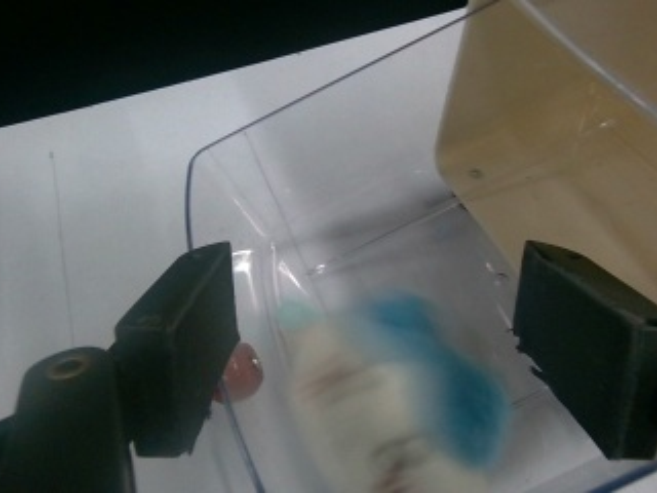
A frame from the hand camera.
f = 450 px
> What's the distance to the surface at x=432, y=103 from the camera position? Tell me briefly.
0.237m or so.
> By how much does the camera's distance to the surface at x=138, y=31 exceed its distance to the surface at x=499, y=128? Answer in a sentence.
I'd say 0.086m.
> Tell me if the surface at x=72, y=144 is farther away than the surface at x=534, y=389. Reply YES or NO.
YES
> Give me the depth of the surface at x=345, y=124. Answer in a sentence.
The surface at x=345, y=124 sits about 0.230m away.
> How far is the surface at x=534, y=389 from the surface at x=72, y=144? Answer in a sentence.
My estimate is 0.237m.
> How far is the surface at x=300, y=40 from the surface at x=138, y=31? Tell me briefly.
~0.098m
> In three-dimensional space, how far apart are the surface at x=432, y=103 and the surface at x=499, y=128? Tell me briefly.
roughly 0.062m
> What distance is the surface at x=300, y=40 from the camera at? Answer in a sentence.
The surface at x=300, y=40 sits about 0.281m away.
